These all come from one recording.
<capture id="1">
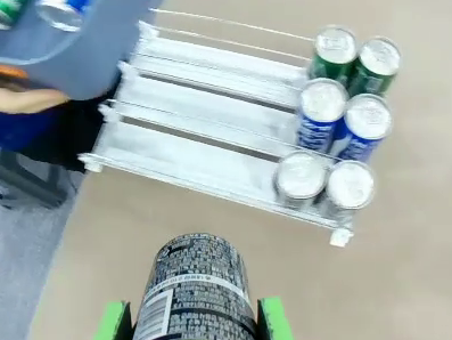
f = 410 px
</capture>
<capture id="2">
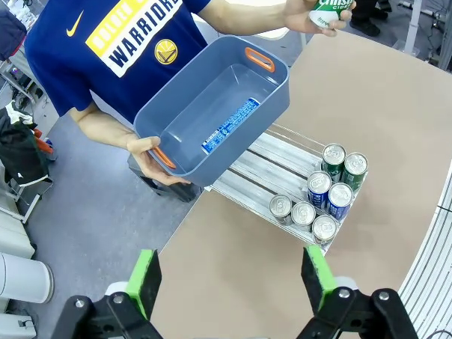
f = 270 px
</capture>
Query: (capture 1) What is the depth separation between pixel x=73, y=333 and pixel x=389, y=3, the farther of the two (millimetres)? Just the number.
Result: 81
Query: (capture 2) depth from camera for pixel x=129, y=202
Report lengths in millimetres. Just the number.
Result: 1946
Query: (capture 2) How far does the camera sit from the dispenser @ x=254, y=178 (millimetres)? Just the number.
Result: 739
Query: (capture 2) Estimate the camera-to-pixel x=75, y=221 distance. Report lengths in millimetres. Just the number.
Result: 2039
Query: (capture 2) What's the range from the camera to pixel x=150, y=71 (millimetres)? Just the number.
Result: 622
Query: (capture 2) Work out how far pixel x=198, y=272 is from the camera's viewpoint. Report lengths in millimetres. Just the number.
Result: 691
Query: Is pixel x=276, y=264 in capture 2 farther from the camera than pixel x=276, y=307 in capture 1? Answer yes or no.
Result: Yes
